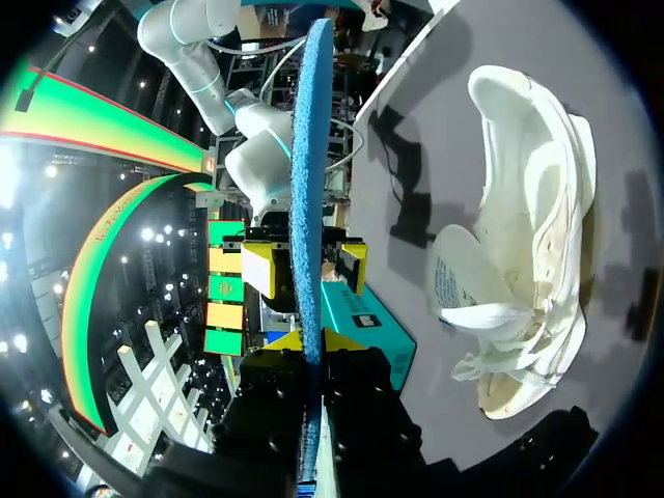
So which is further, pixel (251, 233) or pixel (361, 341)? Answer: pixel (361, 341)
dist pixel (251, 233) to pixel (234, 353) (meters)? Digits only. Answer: 7.74
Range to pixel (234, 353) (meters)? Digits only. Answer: 6.40
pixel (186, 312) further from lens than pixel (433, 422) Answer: Yes.
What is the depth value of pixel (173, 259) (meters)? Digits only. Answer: 5.53
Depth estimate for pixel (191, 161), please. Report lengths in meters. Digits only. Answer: 5.39
